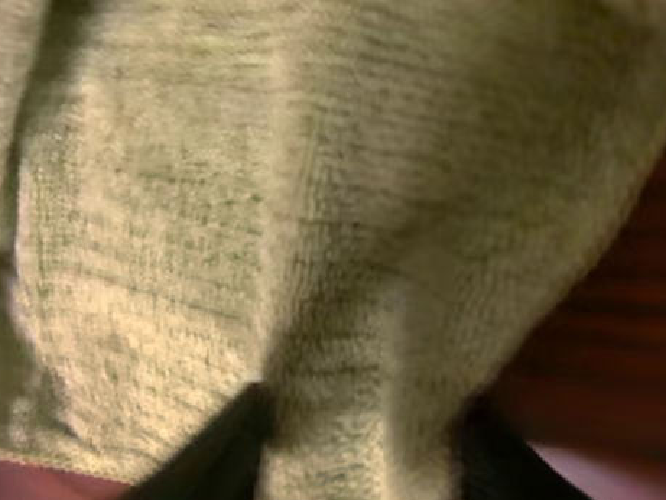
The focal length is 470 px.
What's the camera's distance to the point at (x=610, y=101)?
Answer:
Roughly 70mm from the viewpoint.
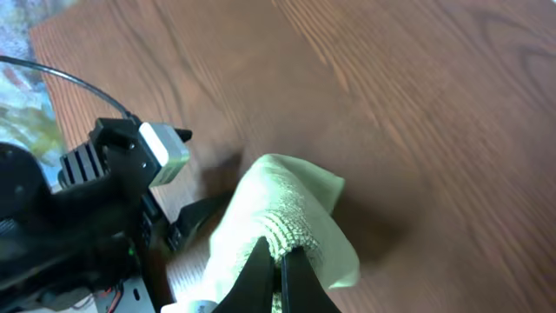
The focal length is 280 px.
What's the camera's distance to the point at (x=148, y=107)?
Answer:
Roughly 482mm from the viewpoint.
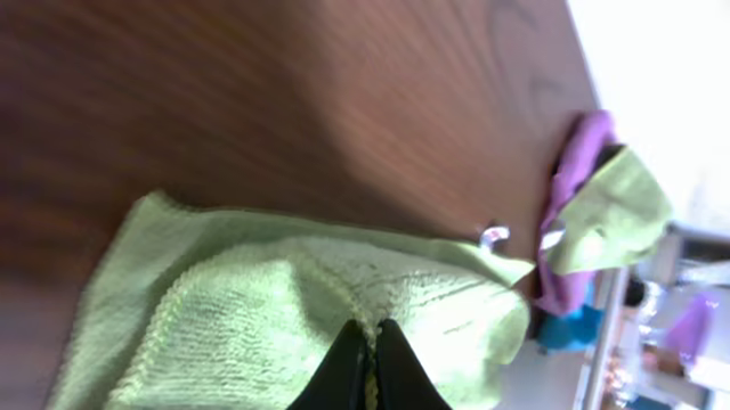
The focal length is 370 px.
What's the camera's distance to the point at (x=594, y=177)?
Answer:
Roughly 427mm from the viewpoint.
